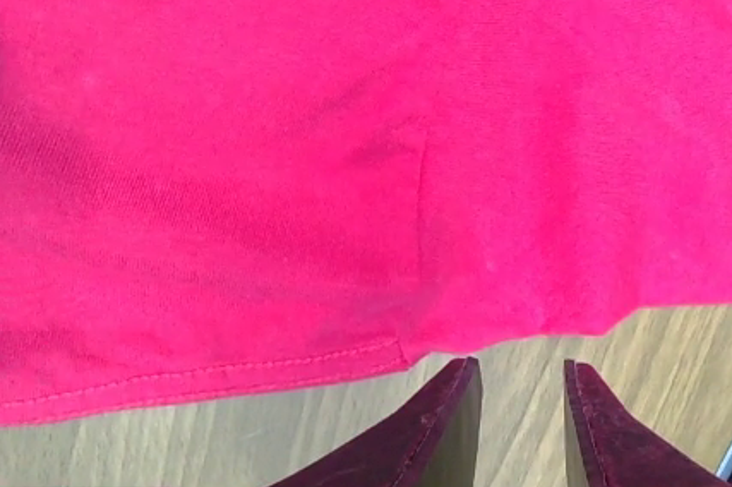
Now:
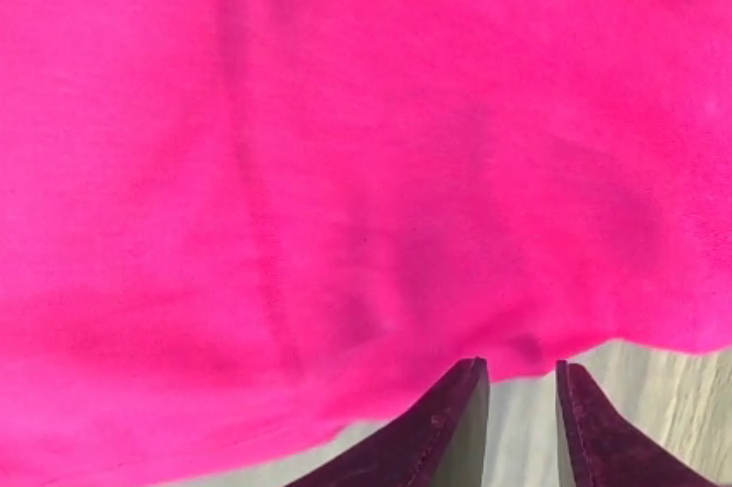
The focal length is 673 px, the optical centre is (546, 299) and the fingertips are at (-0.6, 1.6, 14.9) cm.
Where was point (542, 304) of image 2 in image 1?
[601, 263]
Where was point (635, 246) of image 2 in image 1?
[681, 223]
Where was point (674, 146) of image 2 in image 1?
[723, 150]
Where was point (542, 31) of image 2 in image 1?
[661, 43]
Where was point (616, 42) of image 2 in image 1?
[705, 62]
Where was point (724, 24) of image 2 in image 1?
out of view
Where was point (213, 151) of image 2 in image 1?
[403, 80]
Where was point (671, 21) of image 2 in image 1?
out of view
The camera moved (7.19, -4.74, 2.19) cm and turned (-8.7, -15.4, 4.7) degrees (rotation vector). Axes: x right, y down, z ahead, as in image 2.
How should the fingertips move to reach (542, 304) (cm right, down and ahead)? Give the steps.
Match in image 1: (601, 263)
Lens distortion: small
With the camera's turn undone = (601, 263) rotated by (8.7, 15.4, -4.7) degrees = (787, 140)
Parallax in x = 787 − 542 = 245 px
Pixels from centre = 787 − 546 = 241 px
Depth = (focal length × move right − pixels from centre × move ahead) / parallax = (673 × 7.19 − 241 × 2.19) / 245 = (4838.87 − 527.79) / 245 = 4311.08 / 245 = 17.6 cm
Right of the camera = (x − centre x) × depth / focal length = (542 − 546) × 17.6 / 673 = -0.1 cm
Down from the camera = (y − centre y) × depth / focal length = (304 − 299) × 17.6 / 673 = 0.1 cm
From the fingertips = (right, down, depth) − fingertips = (-0.1, 0.1, 17.6) − (-0.6, 1.6, 14.9) = (0.5, -1.5, 2.7) cm
Would the fingertips close on that exact spot? no
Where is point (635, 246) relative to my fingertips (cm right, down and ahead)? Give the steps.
Match in image 1: (681, 223)
Lens distortion: small
With the camera's turn undone = (681, 223) rotated by (8.7, 15.4, -4.7) degrees = (881, 83)
Parallax in x = 881 − 635 = 246 px
Pixels from centre = 881 − 546 = 335 px
Depth = (focal length × move right − pixels from centre × move ahead) / parallax = (673 × 7.19 − 335 × 2.19) / 246 = (4838.87 − 733.65) / 246 = 4105.22 / 246 = 16.7 cm
Right of the camera = (x − centre x) × depth / focal length = (635 − 546) × 16.7 / 673 = 2.2 cm
Down from the camera = (y − centre y) × depth / focal length = (246 − 299) × 16.7 / 673 = -1.3 cm
From the fingertips = (right, down, depth) − fingertips = (2.2, -1.3, 16.7) − (-0.6, 1.6, 14.9) = (2.8, -2.9, 1.8) cm
Would the fingertips close on that exact spot? no
